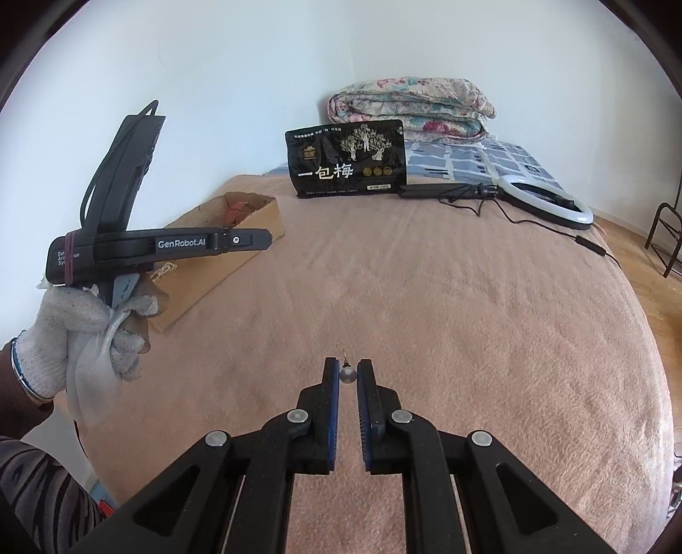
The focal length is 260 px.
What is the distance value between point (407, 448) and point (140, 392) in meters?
0.292

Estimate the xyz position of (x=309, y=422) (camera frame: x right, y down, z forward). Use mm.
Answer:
(-11, 41, 77)

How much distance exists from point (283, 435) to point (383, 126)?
51.5 centimetres

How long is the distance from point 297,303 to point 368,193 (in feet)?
1.055

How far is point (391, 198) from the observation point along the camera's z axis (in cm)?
47.8

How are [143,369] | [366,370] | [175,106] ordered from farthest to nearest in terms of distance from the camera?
[175,106] → [143,369] → [366,370]

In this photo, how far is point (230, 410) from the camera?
0.198 m

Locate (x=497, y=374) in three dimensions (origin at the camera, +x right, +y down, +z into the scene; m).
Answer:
(0.135, 0.069, 0.193)

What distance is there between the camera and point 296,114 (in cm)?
88.5

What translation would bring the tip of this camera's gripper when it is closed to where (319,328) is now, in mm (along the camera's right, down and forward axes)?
(-24, -4, 128)

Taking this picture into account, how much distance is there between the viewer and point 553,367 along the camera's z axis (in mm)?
183

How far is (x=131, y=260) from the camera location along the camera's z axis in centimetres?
10.8

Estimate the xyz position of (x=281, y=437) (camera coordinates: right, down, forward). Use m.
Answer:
(-0.018, 0.042, 0.068)

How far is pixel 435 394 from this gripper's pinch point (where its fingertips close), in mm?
105

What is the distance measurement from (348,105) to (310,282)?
1078 millimetres

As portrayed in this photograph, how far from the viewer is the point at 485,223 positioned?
385mm

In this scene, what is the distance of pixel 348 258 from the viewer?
34.0cm

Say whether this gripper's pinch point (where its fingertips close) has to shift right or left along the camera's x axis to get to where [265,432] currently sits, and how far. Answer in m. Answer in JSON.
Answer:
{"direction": "left", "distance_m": 0.025}

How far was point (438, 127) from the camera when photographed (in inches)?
35.96

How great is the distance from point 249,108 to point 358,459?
0.945m

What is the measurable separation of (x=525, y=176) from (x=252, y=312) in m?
0.894

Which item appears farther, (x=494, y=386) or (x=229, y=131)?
(x=229, y=131)

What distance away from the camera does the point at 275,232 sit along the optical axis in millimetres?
393

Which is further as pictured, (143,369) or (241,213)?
(241,213)

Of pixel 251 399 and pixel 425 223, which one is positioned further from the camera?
pixel 425 223

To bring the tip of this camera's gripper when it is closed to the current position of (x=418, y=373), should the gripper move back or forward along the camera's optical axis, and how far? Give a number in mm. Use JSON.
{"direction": "forward", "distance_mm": 79}

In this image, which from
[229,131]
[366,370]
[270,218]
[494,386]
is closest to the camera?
[366,370]
